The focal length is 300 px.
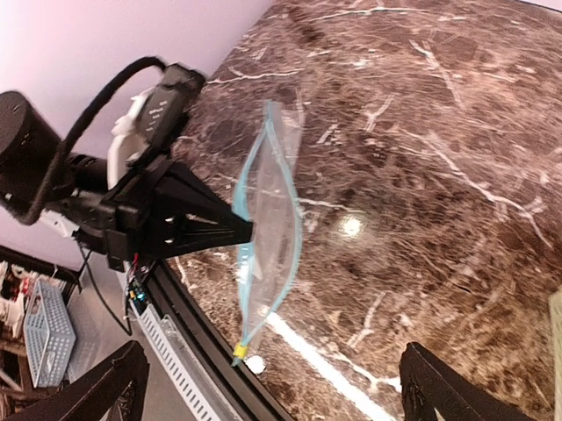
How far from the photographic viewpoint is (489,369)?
205 millimetres

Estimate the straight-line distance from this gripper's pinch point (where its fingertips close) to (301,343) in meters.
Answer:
0.254

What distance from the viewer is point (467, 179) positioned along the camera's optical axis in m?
0.285

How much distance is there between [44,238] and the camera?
62.9 cm

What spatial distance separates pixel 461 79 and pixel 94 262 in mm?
866

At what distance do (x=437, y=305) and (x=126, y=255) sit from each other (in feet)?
0.925

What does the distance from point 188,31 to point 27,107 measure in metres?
0.642

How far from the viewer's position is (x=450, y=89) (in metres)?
0.329

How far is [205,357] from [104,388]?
1.196 feet

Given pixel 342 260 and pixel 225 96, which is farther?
pixel 225 96

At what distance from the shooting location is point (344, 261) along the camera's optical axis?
0.335 meters

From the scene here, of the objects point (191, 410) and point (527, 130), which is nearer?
point (527, 130)

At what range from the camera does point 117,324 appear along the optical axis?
53.4cm

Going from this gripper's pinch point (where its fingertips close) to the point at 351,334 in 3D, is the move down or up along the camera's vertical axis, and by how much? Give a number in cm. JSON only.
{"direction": "down", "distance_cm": 8.1}

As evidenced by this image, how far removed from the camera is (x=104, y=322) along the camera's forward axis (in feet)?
1.853

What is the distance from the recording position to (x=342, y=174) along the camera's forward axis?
1.245 feet

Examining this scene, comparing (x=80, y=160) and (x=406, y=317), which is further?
(x=406, y=317)

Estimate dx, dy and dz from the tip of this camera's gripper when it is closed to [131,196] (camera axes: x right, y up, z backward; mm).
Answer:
(-91, 61, -85)

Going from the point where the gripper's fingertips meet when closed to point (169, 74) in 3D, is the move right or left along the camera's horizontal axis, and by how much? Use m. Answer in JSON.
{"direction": "left", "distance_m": 0.061}

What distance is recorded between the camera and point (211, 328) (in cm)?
40.3

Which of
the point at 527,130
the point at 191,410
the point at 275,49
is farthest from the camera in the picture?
the point at 275,49

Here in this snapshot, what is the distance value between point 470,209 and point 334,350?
0.212 m

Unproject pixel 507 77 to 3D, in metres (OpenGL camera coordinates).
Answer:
(0.309, 0.175, -0.284)

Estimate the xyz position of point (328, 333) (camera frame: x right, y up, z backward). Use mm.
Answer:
(62, -137, -312)

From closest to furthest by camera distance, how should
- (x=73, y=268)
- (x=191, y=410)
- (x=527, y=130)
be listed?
(x=527, y=130) < (x=191, y=410) < (x=73, y=268)

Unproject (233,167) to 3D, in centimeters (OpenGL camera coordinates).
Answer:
(-6.7, 7.3, -50.4)

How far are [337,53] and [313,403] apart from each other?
52.9 centimetres
